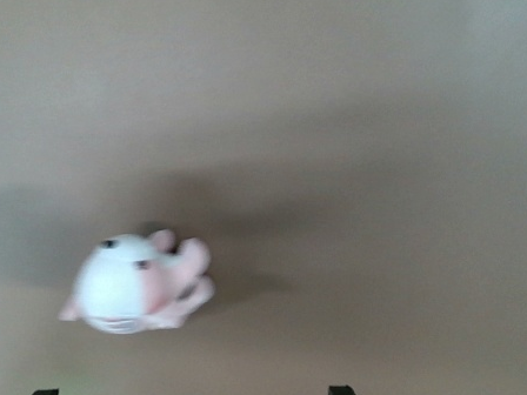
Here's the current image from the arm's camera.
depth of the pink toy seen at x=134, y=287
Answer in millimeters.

487 mm.

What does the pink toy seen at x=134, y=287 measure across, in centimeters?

10.5 cm.

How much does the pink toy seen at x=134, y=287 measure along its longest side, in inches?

6.4 in.

